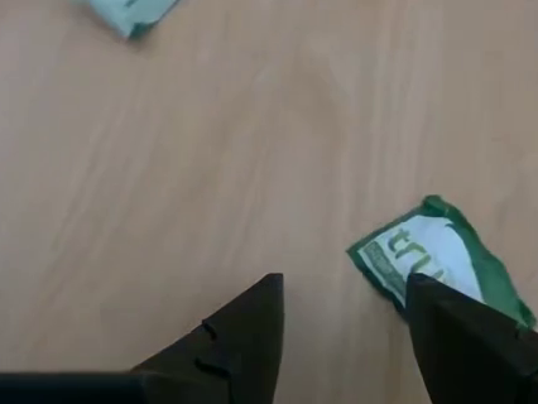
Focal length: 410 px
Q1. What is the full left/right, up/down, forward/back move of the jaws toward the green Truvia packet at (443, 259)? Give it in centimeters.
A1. Right by 2.9 cm, up by 0.5 cm and forward by 0.9 cm.

